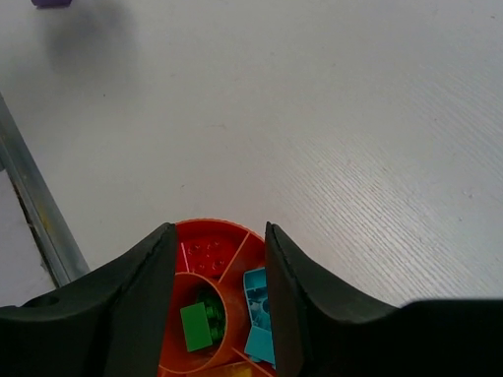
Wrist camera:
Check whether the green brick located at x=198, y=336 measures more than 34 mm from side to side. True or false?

False.

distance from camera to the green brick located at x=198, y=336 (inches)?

10.8 in.

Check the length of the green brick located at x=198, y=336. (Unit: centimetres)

3.1 cm.

